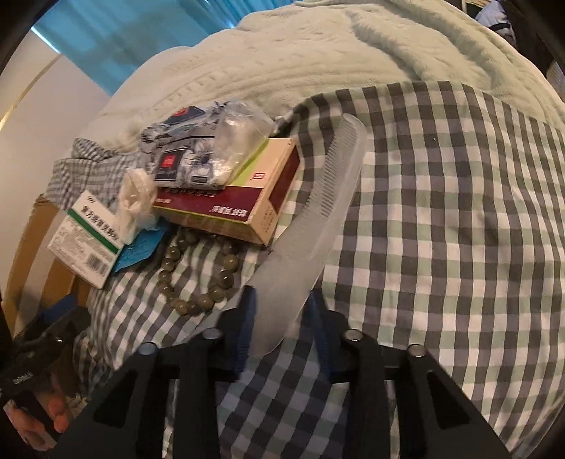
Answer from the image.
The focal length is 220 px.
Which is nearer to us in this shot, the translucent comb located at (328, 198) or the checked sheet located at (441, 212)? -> The checked sheet
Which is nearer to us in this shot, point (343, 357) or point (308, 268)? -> Point (343, 357)
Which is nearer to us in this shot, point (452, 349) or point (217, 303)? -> Point (452, 349)
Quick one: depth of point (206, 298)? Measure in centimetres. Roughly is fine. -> 15 centimetres
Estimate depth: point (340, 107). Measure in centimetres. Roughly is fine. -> 13 centimetres
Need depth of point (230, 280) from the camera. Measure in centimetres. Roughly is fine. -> 14 centimetres
